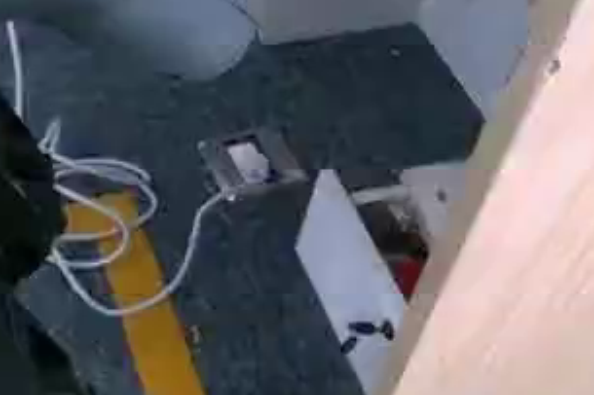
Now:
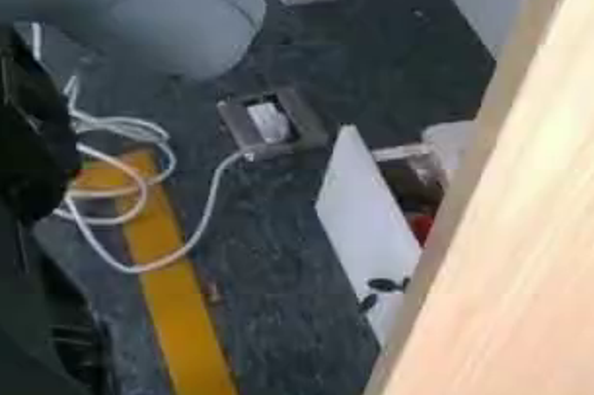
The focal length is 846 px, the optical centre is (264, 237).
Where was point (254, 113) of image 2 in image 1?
[234, 154]
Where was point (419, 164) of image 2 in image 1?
[398, 207]
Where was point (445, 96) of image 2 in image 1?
[421, 138]
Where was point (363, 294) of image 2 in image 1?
[343, 337]
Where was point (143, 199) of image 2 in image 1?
[124, 241]
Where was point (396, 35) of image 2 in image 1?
[373, 75]
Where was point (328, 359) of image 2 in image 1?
out of view
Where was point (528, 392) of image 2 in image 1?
out of view
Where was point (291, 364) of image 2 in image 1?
out of view
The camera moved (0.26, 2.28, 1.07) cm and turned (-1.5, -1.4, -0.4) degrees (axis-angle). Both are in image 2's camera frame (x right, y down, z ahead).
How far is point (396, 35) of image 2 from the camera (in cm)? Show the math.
Same point in image 1: (373, 75)
Lens distortion: small
Corrected for the turn = (373, 75) rotated by (1.5, 1.4, 0.4) degrees = (396, 52)
Shift in y = 52 - 35 = 17 px
Pixels from centre = 52 - 237 = -185 px
Depth = (focal length * move down - pixels from centre * move ahead) / shift = (846 * 2.28 - (-185) * 1.07) / 17 = (1928.88 - (-197.95)) / 17 = 2126.83 / 17 = 125.1 cm
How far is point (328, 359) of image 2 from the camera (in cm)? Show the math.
Same point in image 1: out of view, so can't triangulate
Depth ~ 90.1 cm
